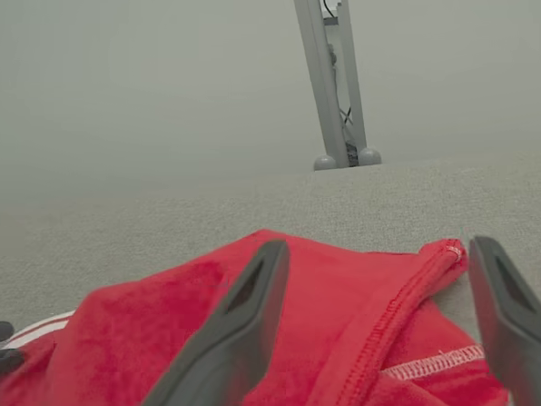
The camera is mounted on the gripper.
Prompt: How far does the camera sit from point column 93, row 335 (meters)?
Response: 0.218

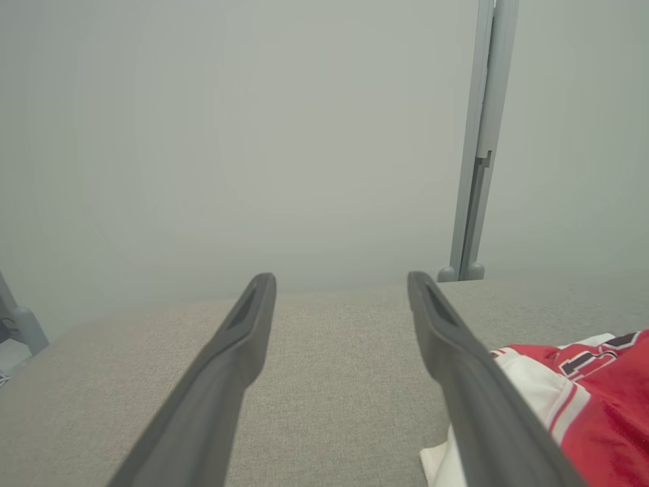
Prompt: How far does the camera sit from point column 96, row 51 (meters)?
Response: 0.572

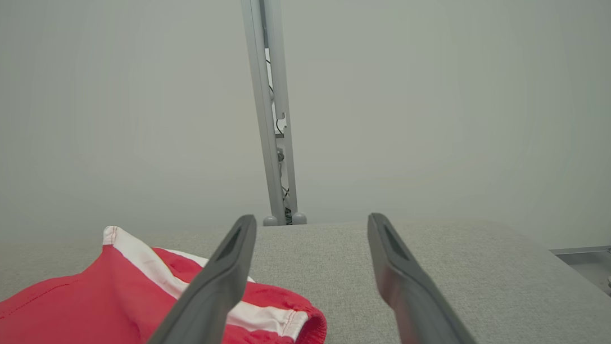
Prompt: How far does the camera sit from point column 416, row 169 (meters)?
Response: 0.703

